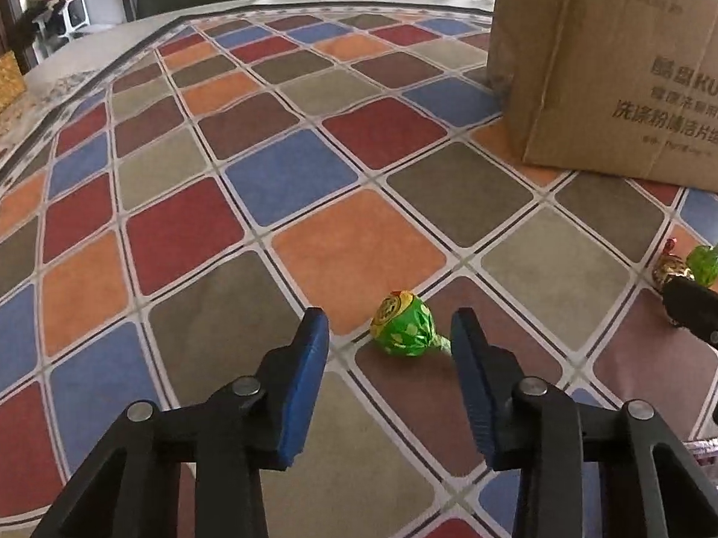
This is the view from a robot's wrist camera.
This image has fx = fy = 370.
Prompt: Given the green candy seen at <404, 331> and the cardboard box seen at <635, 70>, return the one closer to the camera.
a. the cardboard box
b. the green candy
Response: b

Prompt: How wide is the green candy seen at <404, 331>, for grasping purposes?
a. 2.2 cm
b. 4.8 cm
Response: a

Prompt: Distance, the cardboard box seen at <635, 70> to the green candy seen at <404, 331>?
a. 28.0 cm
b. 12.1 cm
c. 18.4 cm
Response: c

